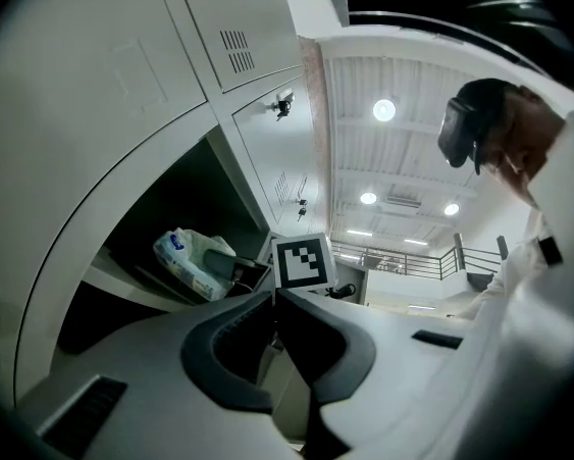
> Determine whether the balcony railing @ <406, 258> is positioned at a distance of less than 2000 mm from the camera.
nope
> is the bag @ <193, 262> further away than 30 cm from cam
nope
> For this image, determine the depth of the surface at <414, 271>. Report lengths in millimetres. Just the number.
4335
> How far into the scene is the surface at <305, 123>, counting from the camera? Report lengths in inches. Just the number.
17.8
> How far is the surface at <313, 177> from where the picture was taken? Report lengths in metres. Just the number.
0.672
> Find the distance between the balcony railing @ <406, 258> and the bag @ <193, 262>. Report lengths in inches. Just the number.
232.7
